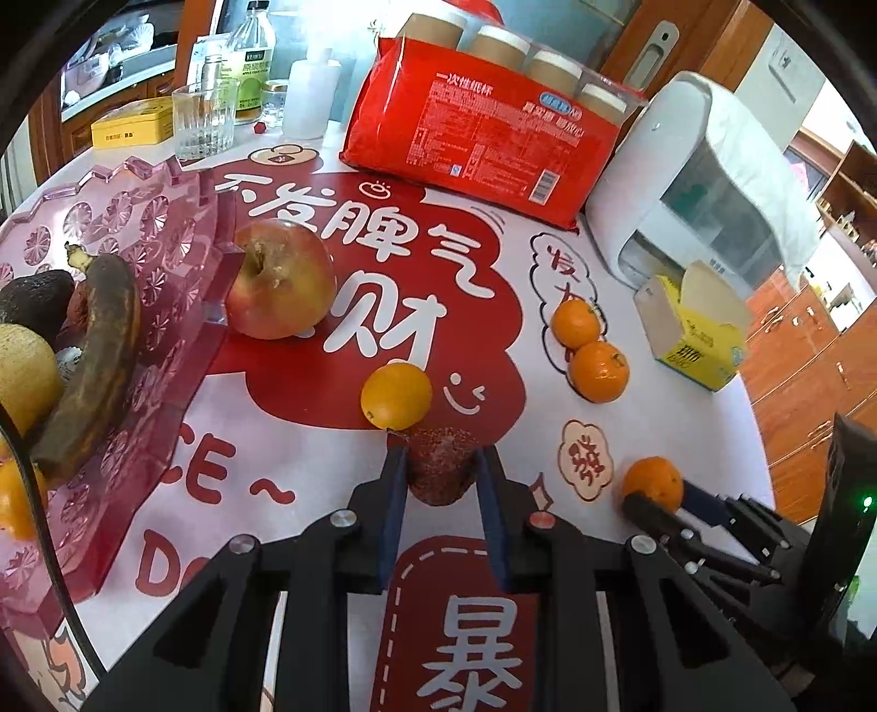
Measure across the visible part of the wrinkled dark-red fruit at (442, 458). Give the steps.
Actual span ≈ 3.0 cm
Opposite edges: (442, 427), (442, 505)
Apparent span = 505 - 427 = 78 px
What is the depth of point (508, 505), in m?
0.083
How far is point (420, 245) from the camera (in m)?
0.262
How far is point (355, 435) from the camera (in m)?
0.162
